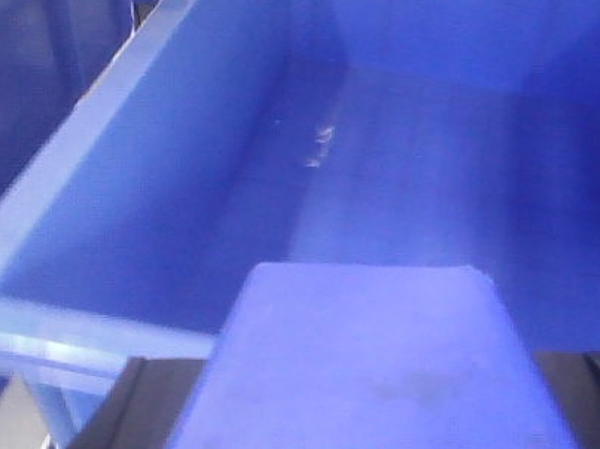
(1) What depth would a depth sensor at the camera report for the deep blue bin seen at (512, 95)? Use centimetres. Return JSON.
Solution: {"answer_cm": 62.7}
(2) The spot at pixel (538, 202) — depth? Use centimetres. Return JSON.
Solution: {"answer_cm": 53.1}
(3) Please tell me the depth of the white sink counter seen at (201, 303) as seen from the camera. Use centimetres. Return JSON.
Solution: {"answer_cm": null}
(4) How far is it from the spot at pixel (34, 95) over to the spot at pixel (261, 130)? Use centimetres. Return JSON.
Solution: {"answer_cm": 16.2}
